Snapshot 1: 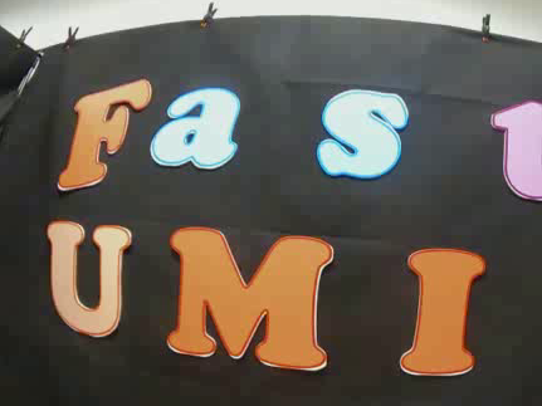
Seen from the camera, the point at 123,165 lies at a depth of 1.001 meters.
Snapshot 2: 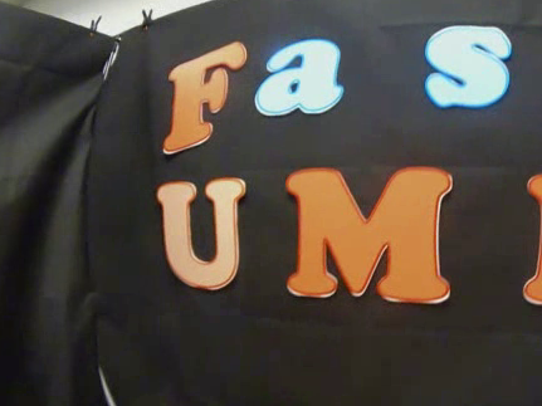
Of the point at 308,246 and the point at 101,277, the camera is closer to the point at 308,246.
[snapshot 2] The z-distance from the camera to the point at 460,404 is 0.698 meters.
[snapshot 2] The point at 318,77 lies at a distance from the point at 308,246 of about 0.452 meters.
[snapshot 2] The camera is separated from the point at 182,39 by 1.206 meters.
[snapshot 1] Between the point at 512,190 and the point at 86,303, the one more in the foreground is the point at 512,190.
